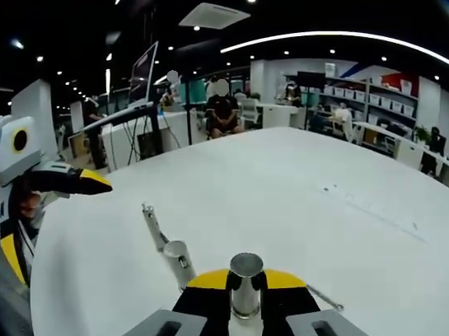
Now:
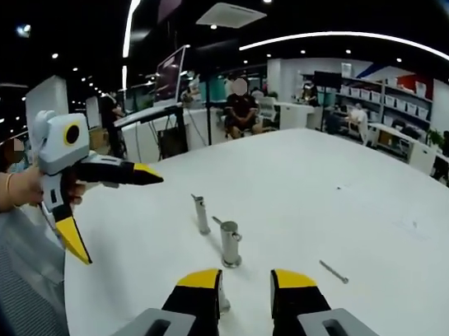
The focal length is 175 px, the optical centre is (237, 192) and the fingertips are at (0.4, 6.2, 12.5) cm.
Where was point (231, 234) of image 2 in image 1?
[178, 258]
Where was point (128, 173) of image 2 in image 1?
[75, 181]
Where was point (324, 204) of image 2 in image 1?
[308, 209]
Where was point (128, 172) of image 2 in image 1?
[75, 180]
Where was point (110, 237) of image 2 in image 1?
[69, 252]
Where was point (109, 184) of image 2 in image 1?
[61, 194]
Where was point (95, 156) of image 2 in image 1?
[47, 162]
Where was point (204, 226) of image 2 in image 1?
[159, 241]
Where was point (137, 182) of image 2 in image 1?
[85, 191]
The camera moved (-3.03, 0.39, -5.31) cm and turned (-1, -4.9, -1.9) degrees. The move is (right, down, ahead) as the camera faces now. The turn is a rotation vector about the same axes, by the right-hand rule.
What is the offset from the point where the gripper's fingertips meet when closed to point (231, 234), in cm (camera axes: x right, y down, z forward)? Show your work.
Match in image 1: (178, 258)
Lens distortion: too large to triangulate
Depth ≈ 18.1 cm
Right of the camera = (x - centre x) * depth / focal length = (231 - 237) * 18.1 / 175 = -0.6 cm
Down from the camera = (y - centre y) * depth / focal length = (234 - 192) * 18.1 / 175 = 4.3 cm
From the fingertips = (right, down, depth) - fingertips = (-0.6, 4.3, 18.1) - (0.4, 6.2, 12.5) = (-1.0, -1.9, 5.6) cm
Between the fingers? no
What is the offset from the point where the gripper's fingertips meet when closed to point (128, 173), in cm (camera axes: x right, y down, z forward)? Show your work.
Match in image 1: (75, 181)
Lens distortion: too large to triangulate
Depth ≈ 20.9 cm
Right of the camera ≈ -15.2 cm
Down from the camera ≈ -2.7 cm
From the fingertips = (right, down, depth) - fingertips = (-15.2, -2.7, 20.9) - (0.4, 6.2, 12.5) = (-15.6, -8.9, 8.4) cm
Between the fingers? no
